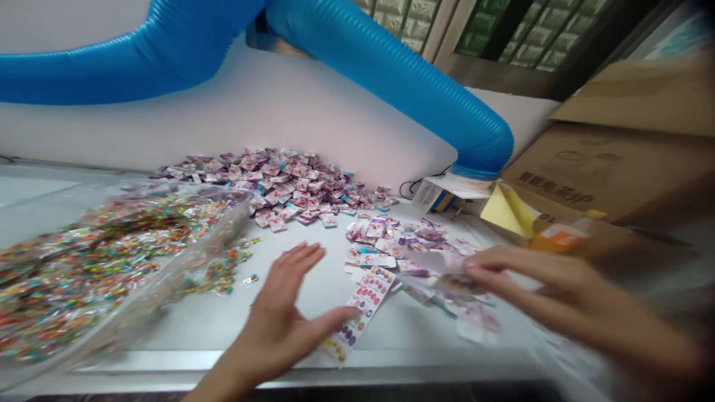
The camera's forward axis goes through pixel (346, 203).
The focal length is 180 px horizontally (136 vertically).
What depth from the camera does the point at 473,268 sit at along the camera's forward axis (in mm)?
169

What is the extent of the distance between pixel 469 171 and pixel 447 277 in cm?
57.6

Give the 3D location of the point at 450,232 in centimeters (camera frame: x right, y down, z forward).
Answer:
(38.3, 14.3, 65.7)

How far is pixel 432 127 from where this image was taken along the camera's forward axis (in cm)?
53.5

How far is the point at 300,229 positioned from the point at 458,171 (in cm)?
59.8

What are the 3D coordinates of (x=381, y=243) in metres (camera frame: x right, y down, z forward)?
(0.091, 0.141, 0.475)

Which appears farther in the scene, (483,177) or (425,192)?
(425,192)

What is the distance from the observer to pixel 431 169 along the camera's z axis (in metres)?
0.793

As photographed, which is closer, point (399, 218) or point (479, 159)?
point (479, 159)

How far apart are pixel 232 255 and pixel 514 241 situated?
3.025ft

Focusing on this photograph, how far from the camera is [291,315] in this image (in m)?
0.160

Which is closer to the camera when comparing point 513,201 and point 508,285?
point 508,285

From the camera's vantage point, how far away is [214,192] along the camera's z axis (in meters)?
0.558

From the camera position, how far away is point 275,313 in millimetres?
157

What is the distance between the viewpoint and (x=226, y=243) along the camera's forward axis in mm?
444

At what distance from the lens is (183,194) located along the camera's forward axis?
0.539 meters

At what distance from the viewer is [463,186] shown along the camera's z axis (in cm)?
61.8

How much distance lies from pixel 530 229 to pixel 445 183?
336 mm

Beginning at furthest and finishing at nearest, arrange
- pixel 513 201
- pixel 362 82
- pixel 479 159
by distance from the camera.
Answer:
pixel 513 201 → pixel 479 159 → pixel 362 82

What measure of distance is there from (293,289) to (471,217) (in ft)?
2.799

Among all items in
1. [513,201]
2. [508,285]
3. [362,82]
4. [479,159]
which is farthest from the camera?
[513,201]

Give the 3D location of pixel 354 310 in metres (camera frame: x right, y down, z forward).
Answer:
(0.007, 0.142, 0.178)

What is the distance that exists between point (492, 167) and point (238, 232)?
80.8cm
